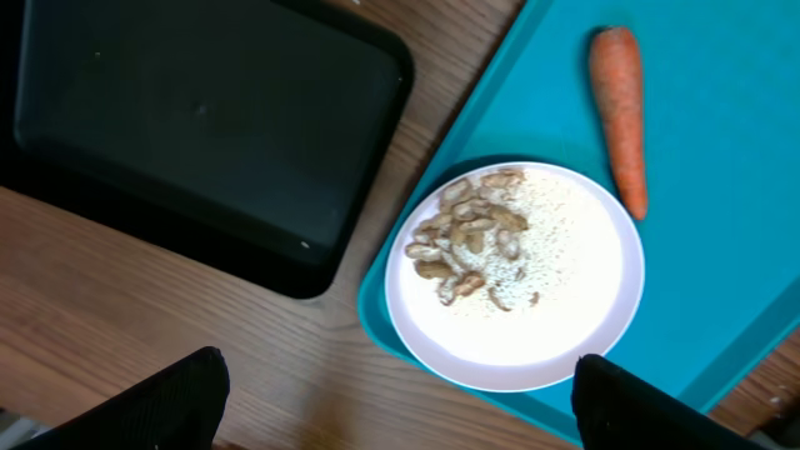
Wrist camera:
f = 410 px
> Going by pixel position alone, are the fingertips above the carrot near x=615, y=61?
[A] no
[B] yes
A
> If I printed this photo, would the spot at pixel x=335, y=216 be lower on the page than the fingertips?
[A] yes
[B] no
B
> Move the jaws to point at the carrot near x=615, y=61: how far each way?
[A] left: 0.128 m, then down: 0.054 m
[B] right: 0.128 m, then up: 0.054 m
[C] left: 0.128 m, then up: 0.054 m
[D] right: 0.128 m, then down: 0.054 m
B
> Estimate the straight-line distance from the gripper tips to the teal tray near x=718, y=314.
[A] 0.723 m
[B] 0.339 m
B
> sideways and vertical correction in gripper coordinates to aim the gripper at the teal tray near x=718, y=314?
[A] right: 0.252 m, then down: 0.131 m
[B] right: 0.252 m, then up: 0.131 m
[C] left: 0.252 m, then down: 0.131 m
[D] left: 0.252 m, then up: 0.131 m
A
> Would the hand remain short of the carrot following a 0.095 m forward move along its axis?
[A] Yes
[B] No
A
